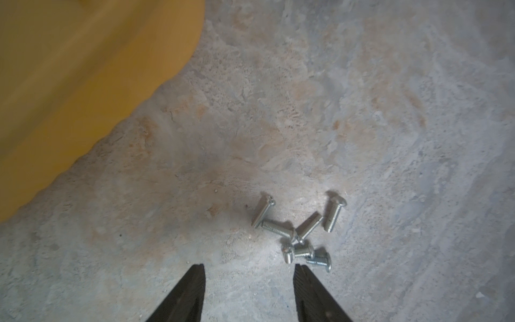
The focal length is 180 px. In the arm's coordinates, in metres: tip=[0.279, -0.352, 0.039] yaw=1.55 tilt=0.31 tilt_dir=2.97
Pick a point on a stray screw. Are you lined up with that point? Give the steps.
Stray screw: pixel (272, 227)
Spot straight below the gripper: (249, 243)
Error right in the image ~ 0.015 m
Error up in the image ~ 0.011 m
Image right, in the arm's axes = (cos(yaw), sin(yaw)) = (cos(1.55), sin(1.55)) = (0.021, 1.000)
Image up, in the arm's axes = (-sin(yaw), cos(yaw)) = (-1.000, 0.021)
Move = error right * image right + error up * image up = 0.015 * (0.021, 1.000) + 0.011 * (-1.000, 0.021) = (-0.011, 0.015) m
Target = tip + move = (0.279, -0.352) + (-0.011, 0.015) = (0.268, -0.337) m
Distance to move = sqrt((-0.011)**2 + 0.015**2) = 0.019 m
Lined up (within 0.02 m)? 0.019 < 0.02, so yes
